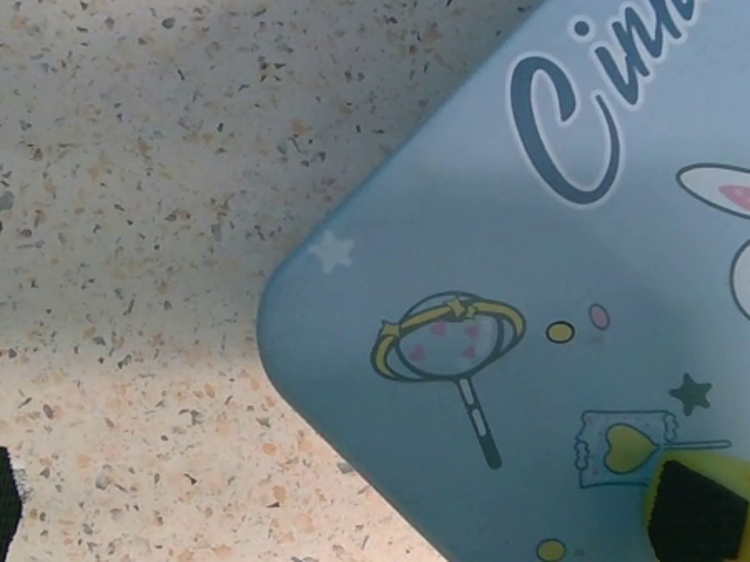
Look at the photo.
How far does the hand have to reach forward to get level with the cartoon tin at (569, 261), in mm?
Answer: 16 millimeters
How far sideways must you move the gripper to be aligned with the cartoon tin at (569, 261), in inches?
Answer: right 1.4 inches
